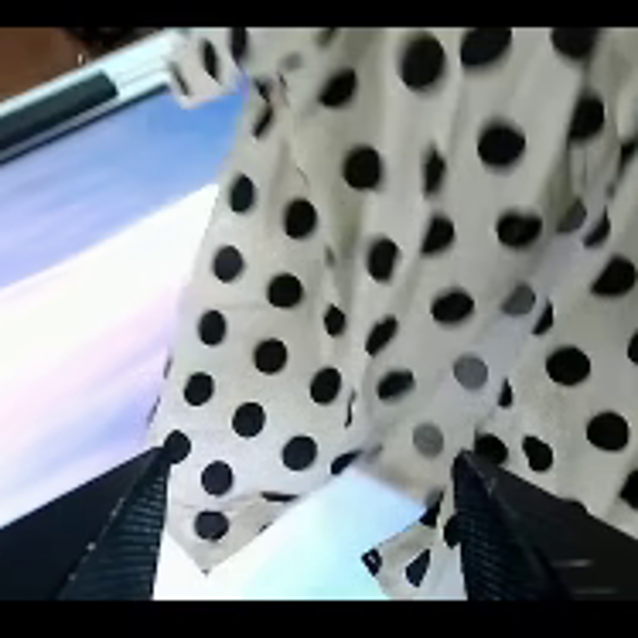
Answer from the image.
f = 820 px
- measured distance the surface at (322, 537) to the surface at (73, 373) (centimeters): 27.7
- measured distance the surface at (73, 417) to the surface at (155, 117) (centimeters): 41.2
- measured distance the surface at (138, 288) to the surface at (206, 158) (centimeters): 19.5
